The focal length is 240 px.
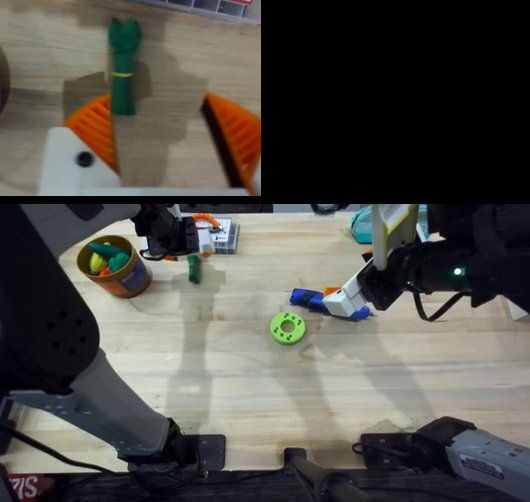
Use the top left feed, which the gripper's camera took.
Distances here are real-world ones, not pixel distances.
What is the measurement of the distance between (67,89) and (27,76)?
0.135 feet

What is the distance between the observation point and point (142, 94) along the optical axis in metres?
0.254

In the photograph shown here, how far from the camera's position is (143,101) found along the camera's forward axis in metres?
0.256

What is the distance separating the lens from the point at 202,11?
229 millimetres

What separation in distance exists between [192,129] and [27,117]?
0.175 meters

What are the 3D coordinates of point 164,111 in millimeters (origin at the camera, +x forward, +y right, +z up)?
(262, 35, -14)

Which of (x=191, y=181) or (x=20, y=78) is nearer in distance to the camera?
(x=20, y=78)

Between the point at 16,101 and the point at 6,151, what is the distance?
0.055 m

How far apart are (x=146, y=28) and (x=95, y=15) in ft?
0.170

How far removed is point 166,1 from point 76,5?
0.083 metres

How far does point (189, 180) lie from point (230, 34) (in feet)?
0.527

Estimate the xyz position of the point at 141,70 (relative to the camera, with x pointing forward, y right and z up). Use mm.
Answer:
(250, 10, 28)

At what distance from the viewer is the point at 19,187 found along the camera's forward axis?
0.806 ft

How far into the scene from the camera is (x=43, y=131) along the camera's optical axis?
0.790 feet

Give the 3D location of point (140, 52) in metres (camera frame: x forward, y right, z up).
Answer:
(0.247, 0.009, 0.045)

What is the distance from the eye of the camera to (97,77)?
0.797ft

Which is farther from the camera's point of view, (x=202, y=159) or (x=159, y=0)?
(x=202, y=159)

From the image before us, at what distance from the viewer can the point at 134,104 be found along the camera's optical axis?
24.5 cm

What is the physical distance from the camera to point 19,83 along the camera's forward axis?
0.229 meters

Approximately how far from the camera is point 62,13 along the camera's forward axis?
0.227m
